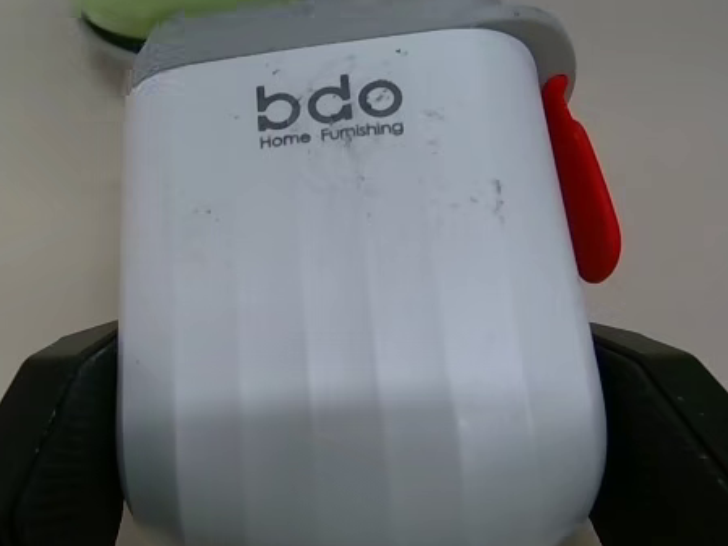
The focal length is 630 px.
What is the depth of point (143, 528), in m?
0.079
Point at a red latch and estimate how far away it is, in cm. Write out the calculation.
Position in the image: (579, 182)
Edge pixels: (561, 76), (605, 279)
Apparent size = √((605 − 561)² + (279 − 76)²) = 208 px
True size ≈ 3.3 cm
Distance from the camera = focal length × true size / apparent size = 630 × 3.3 / 208 = 10.0 cm
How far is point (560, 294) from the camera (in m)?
0.076
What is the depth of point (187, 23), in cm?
9.7
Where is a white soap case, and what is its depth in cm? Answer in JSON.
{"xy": [354, 337], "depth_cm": 7.4}
